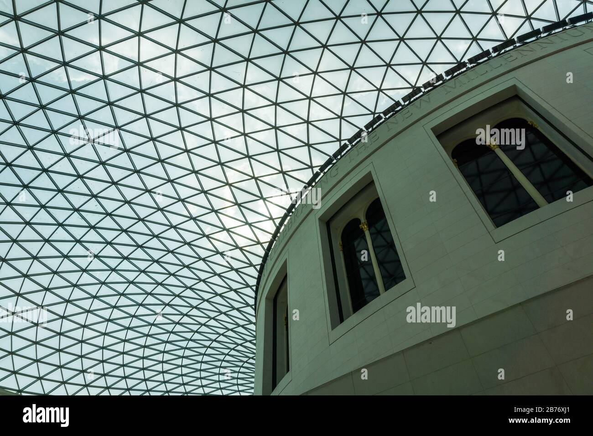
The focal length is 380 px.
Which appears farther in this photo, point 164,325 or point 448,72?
point 164,325

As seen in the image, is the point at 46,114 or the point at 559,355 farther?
the point at 46,114

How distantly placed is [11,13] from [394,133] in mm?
20971

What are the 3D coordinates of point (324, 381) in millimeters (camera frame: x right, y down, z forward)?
(1047, 6224, 14328)

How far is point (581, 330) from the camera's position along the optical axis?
8469 mm

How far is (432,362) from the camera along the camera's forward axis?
9.91m

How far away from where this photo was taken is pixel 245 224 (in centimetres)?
3153

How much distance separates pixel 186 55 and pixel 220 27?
2.85 meters

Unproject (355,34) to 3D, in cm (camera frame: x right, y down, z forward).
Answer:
(367, -1137, 2344)

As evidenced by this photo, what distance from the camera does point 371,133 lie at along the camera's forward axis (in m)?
19.9

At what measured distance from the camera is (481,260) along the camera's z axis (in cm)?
1180

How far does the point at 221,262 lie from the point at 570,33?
28787 millimetres

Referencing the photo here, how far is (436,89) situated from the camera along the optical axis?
60.4 ft

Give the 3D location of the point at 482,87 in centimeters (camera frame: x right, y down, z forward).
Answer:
(828, -580, 1681)

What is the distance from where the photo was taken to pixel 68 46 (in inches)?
869

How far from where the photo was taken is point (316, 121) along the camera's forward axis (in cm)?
2650

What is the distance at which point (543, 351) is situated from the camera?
8.74m

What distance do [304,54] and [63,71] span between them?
1495 centimetres

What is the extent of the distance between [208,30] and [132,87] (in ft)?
21.0

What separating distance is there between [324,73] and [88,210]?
843 inches

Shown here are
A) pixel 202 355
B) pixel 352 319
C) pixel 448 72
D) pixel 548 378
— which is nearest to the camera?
pixel 548 378

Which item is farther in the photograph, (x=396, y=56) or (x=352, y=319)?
(x=396, y=56)

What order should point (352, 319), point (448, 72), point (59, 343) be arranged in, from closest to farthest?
point (352, 319) < point (448, 72) < point (59, 343)
